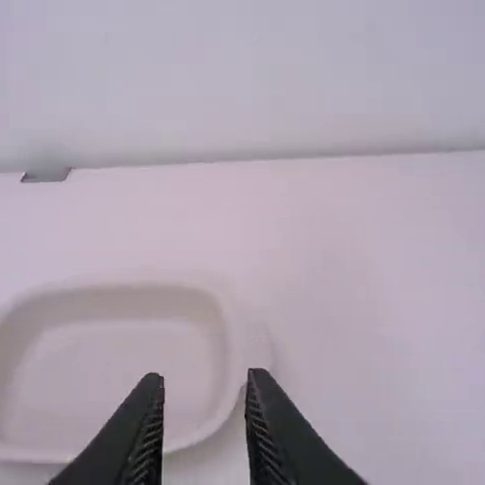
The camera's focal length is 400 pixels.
How far should the hand move laterally to line up with the white dish at (66, 353)? Answer: left by 11.7 cm
What's the remaining forward stroke to the white dish at (66, 353)? Answer: approximately 18.6 cm
